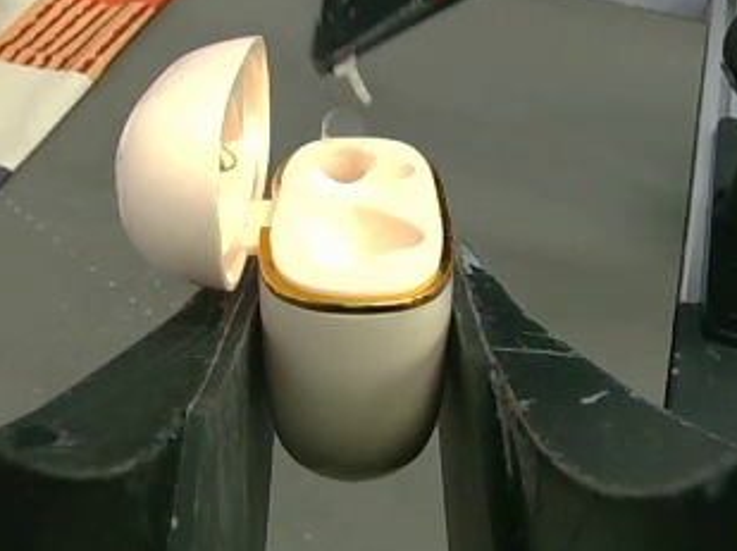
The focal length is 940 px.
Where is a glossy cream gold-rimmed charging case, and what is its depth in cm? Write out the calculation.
Position in the image: (351, 246)
Endpoints: (175, 62), (438, 414)
Span in the image = √((438 - 175)² + (414 - 62)²) = 439 px
Physical span ≈ 5.3 cm
Distance from the camera = focal length · physical span / span in the image = 940 · 5.3 / 439 = 11.3 cm
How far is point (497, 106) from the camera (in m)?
0.617
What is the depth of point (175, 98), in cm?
10.5
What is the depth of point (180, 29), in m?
0.660
